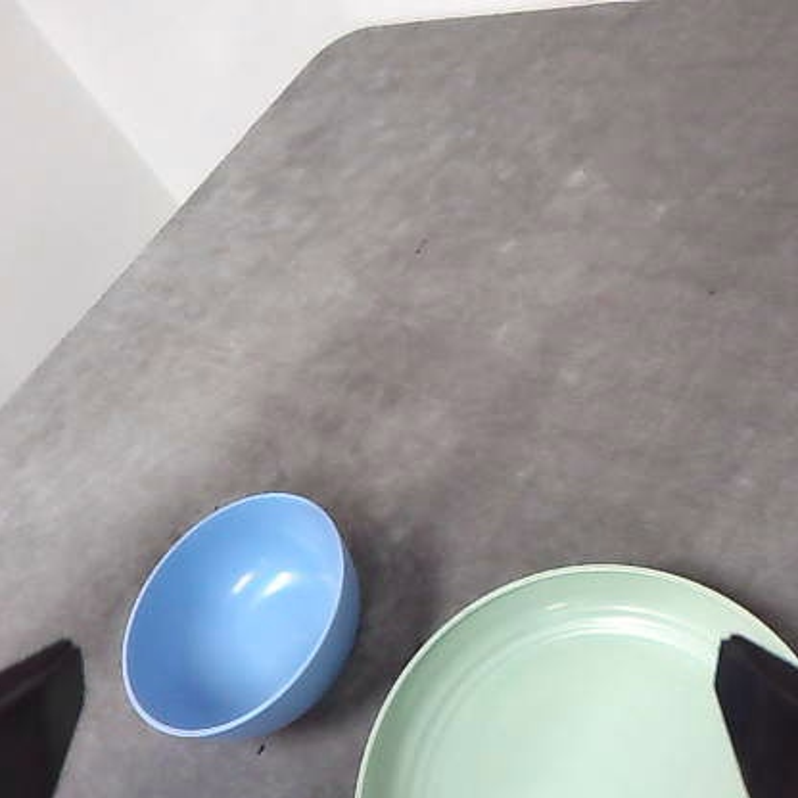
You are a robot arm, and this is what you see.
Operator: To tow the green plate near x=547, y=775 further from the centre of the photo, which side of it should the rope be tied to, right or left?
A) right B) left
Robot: A) right
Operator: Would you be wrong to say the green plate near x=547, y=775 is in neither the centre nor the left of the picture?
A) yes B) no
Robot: B) no
